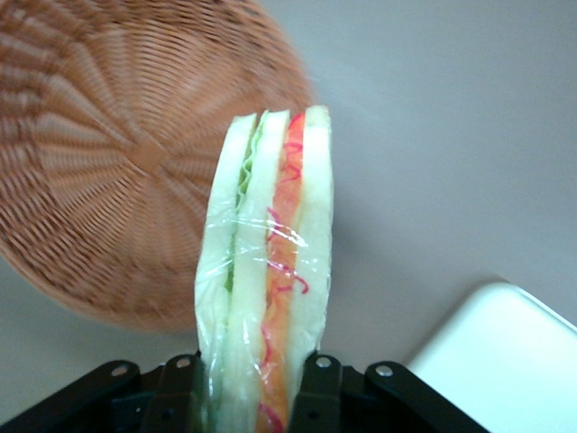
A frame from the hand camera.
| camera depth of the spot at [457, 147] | 30.9 centimeters |
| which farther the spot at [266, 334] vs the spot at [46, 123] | the spot at [46, 123] |
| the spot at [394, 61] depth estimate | 29.5 centimeters |
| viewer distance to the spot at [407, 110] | 30.3 centimeters |
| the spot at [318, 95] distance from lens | 30.4 centimeters |
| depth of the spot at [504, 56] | 29.0 centimeters |
